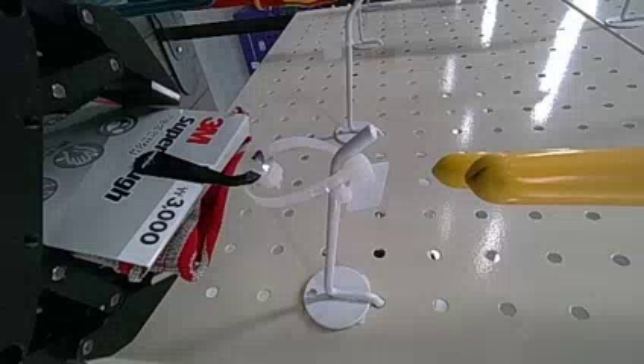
1. Does pixel <539, 272> fall at a range of less than 11 centimetres from the camera? True or false?
false
2. What's the distance from my viewpoint to pixel <126, 260>? Tell me briefly.
8.7 centimetres or so.
3. Where in the image can you see a white peg hook? Write missing for anything that's not in the picture.
<333, 237>
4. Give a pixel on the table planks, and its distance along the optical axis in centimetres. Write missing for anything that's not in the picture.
missing
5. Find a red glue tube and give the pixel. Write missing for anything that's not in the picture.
missing
